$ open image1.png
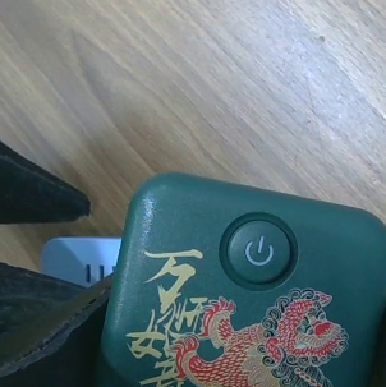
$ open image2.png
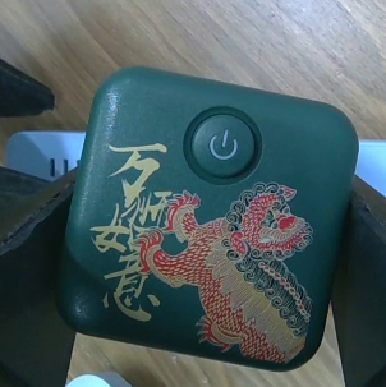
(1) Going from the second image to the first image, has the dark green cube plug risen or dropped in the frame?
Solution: dropped
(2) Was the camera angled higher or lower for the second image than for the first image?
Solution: lower
